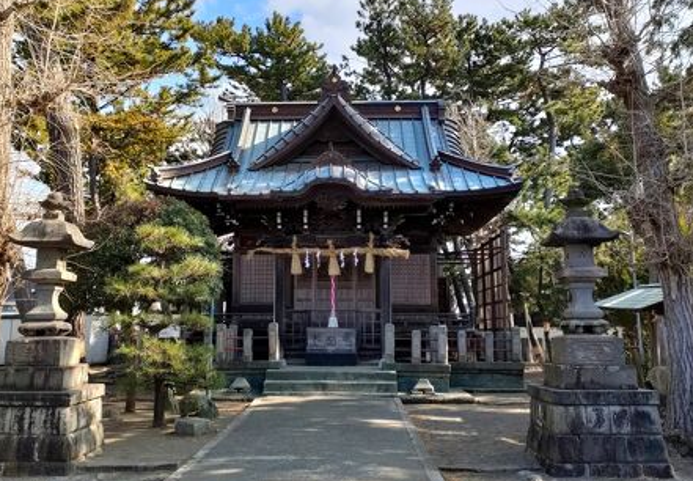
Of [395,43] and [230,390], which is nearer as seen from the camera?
[230,390]

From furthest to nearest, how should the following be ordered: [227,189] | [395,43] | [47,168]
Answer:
[395,43], [227,189], [47,168]

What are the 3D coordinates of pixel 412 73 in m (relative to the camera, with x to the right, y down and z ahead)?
(3.39, -8.64, 31.62)

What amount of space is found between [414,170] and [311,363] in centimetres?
590

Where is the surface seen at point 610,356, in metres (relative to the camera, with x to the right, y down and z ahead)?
(3.41, 1.48, 8.26)

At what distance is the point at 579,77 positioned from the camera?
33.7 feet

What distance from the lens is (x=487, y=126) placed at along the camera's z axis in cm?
3087

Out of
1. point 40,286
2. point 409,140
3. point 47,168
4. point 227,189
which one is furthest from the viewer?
point 409,140

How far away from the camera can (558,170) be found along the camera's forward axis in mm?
19516

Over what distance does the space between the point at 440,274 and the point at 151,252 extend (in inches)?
503

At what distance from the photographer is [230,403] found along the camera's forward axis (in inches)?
525

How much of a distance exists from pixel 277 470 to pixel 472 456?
3.07 m

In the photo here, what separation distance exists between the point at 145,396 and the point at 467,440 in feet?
27.7

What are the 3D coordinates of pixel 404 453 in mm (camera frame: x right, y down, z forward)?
(732, 2691, 8094)

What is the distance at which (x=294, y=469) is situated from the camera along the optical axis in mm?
7172

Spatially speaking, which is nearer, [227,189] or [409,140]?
[227,189]

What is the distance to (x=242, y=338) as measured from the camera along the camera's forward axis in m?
16.1

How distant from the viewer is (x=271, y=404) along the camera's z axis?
1227 cm

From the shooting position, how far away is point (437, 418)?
11.9 metres

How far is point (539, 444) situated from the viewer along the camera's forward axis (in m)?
8.47

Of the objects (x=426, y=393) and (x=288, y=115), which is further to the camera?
(x=288, y=115)

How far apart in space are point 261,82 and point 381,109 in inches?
531

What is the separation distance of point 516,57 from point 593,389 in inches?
1038
